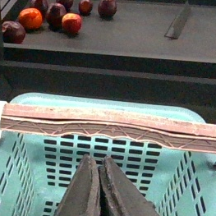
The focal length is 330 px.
Operator: Is distance camera to the handle at pixel column 116, row 127 smaller than 13 centimeters?
Robot: no
Operator: Estimate the distance between the camera and the basket at pixel column 1, row 199.
Robot: 38.5 centimeters
Operator: How far from the camera would you say the spot at column 87, row 206 is?
Robot: 6.7 centimeters
Operator: Distance from the handle at pixel column 116, row 127 to the basket at pixel column 1, row 199?
Robot: 19.5 centimeters
